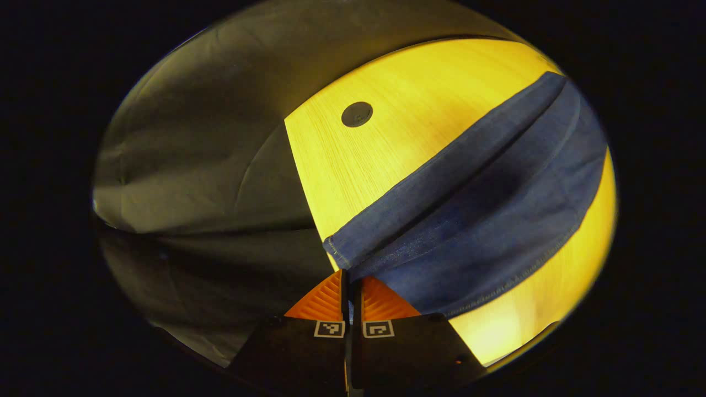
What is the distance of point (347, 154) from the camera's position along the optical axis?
21.7 cm

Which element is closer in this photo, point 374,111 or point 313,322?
point 313,322

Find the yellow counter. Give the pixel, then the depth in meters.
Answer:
[397,138], 0.192 meters

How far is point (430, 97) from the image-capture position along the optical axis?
178 millimetres

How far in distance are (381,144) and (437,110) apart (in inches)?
3.60

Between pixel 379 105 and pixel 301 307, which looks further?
pixel 379 105

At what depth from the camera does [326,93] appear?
0.250 meters

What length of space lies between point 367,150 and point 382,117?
0.057m

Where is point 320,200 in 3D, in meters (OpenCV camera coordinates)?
(-0.042, -0.001, 0.223)

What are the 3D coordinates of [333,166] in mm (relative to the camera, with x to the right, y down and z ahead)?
(-25, -50, 223)

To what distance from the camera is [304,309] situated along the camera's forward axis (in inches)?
3.14

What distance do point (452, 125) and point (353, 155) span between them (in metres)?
0.129

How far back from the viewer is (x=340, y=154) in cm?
22.1

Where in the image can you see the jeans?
[485,220]

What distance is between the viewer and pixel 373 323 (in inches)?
2.45

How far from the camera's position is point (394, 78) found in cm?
20.3

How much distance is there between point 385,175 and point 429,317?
0.530ft

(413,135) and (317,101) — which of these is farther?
(317,101)

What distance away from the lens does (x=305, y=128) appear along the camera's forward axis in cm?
25.7
